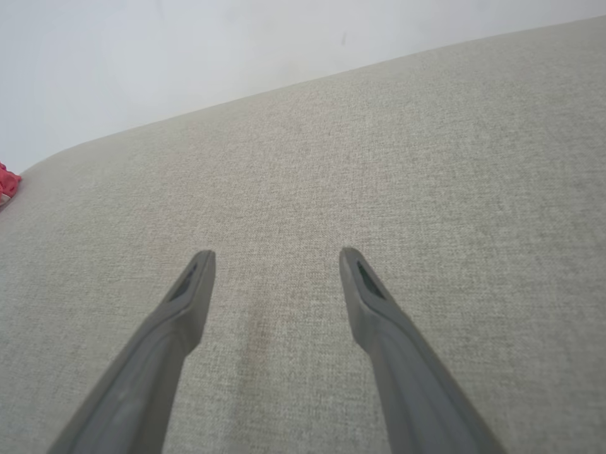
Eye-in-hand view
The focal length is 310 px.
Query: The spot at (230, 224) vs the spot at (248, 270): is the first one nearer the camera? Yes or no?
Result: no
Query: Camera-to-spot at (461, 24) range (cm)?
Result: Roughly 46.0 centimeters from the viewpoint.
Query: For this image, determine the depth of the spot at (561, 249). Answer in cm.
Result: It's roughly 11.6 centimeters from the lens.
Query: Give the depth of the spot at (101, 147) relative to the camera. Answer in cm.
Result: The depth is 39.0 centimeters.
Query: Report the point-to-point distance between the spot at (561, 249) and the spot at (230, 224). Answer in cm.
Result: Looks like 15.3 centimeters.
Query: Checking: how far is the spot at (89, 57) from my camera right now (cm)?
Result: Somewhere near 58.9 centimeters.
